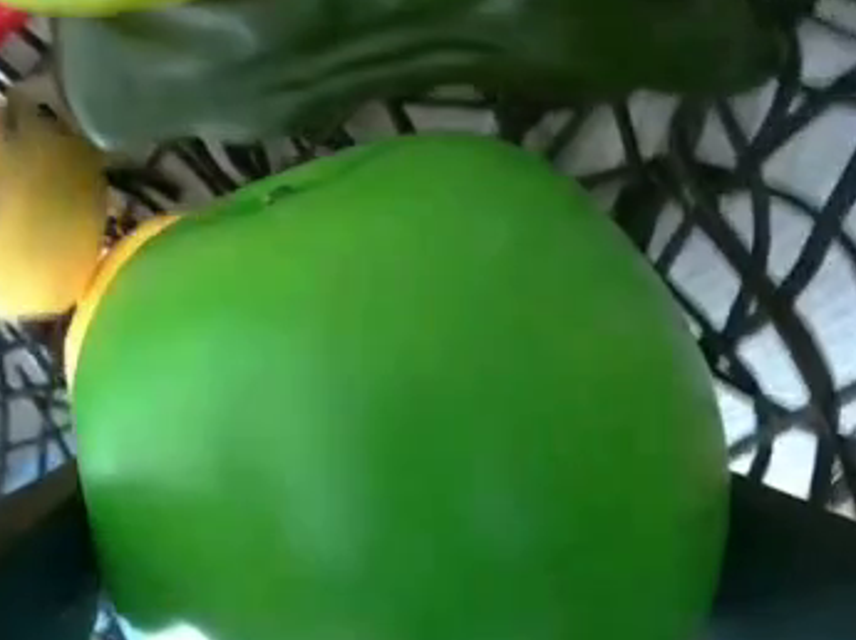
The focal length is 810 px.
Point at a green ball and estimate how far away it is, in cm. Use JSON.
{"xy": [400, 432], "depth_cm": 7.3}
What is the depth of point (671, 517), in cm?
8.0
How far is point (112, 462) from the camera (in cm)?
8.0
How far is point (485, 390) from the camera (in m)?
0.073
